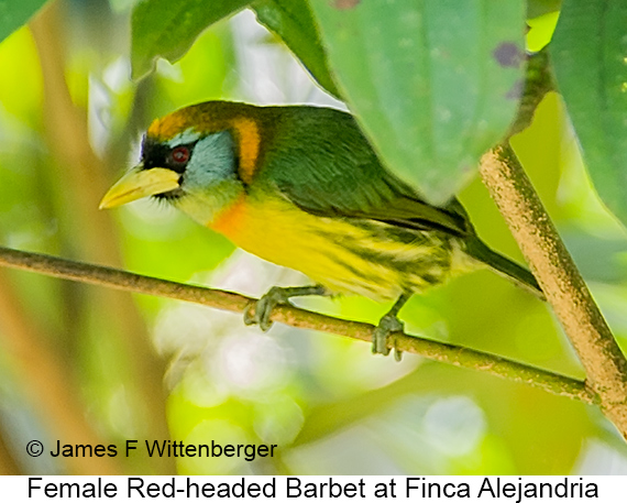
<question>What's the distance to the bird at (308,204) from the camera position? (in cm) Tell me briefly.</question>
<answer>37.4 centimeters or so.</answer>
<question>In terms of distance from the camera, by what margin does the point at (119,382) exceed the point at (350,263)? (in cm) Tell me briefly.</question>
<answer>Just about 8.4 centimeters.</answer>
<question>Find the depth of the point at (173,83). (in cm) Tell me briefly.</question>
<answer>It's about 46.7 centimeters away.</answer>
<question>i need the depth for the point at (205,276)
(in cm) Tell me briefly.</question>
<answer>47.2 centimeters.</answer>
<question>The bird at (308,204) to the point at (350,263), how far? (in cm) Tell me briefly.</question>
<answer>Somewhere around 2.3 centimeters.</answer>
